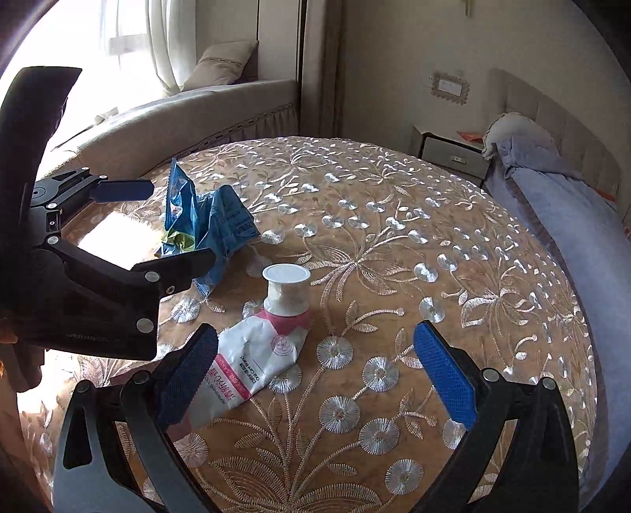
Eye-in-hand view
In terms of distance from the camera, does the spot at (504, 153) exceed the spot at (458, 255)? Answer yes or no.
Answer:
yes
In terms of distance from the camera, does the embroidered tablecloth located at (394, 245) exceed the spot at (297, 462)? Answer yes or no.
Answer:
yes
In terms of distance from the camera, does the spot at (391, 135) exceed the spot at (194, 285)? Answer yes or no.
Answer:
yes
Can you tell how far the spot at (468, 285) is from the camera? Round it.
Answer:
0.20 m
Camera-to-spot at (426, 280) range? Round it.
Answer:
0.20 m
